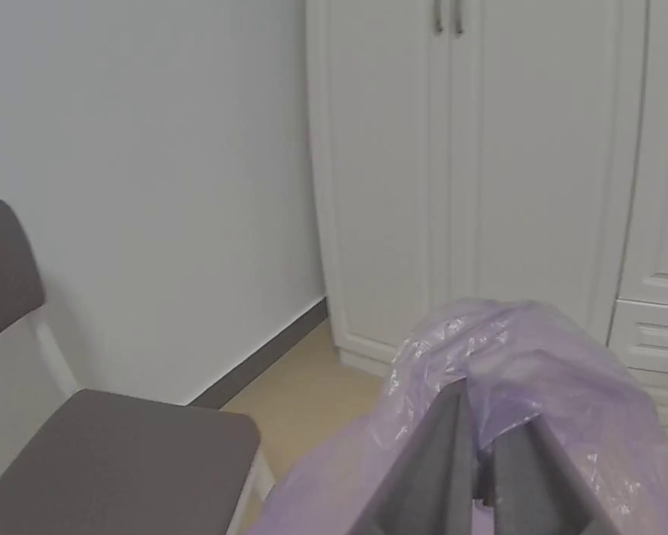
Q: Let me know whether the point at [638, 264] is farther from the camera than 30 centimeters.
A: Yep.
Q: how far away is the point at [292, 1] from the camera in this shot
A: 110.3 centimeters.
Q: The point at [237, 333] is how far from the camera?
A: 128.4 centimeters.
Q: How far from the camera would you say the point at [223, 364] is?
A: 125.5 centimeters.
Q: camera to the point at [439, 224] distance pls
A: 91.3 centimeters.
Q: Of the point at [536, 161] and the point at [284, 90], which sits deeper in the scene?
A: The point at [284, 90].
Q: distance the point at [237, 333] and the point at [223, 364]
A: 10.3 centimeters.
